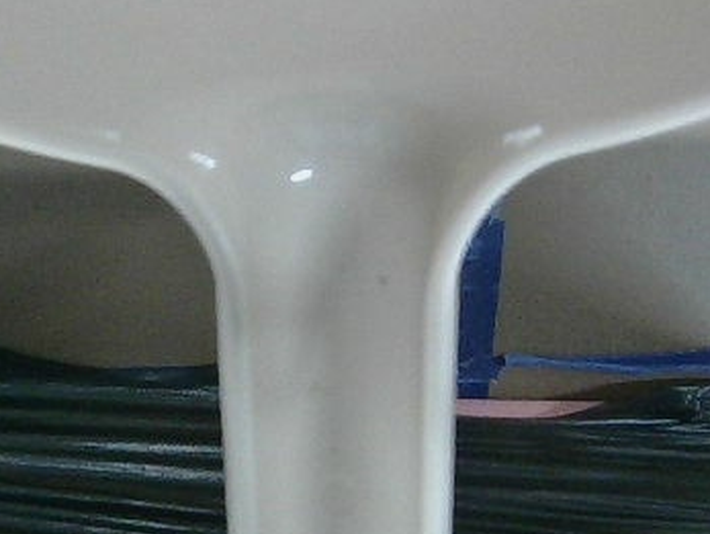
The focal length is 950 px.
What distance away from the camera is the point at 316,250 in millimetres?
143

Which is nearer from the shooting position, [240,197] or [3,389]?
[240,197]

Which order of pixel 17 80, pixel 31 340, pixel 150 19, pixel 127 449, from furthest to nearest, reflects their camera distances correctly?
pixel 31 340 → pixel 127 449 → pixel 150 19 → pixel 17 80

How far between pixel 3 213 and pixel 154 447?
0.232 ft

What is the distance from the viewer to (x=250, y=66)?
0.15 metres

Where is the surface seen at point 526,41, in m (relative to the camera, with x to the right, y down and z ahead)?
(0.026, -0.034, 0.151)

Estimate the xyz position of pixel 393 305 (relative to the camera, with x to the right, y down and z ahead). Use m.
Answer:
(0.006, 0.006, 0.140)

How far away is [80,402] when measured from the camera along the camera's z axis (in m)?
0.25

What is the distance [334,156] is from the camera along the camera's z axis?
0.15 meters

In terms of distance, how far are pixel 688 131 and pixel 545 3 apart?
0.271 feet

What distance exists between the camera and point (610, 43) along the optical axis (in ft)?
0.48

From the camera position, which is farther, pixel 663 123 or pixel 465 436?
pixel 465 436

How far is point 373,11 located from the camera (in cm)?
16.3

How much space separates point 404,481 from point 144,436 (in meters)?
0.12

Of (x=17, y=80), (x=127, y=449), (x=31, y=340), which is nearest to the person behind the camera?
(x=17, y=80)

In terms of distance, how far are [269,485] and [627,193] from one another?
13.1cm

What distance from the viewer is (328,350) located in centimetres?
14.1

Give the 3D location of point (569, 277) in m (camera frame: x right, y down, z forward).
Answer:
(0.054, 0.003, 0.248)

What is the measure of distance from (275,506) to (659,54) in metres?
0.09

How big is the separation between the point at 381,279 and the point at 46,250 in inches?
5.15

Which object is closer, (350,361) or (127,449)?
(350,361)

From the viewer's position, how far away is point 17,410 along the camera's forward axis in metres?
0.25

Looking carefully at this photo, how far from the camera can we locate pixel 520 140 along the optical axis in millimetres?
140
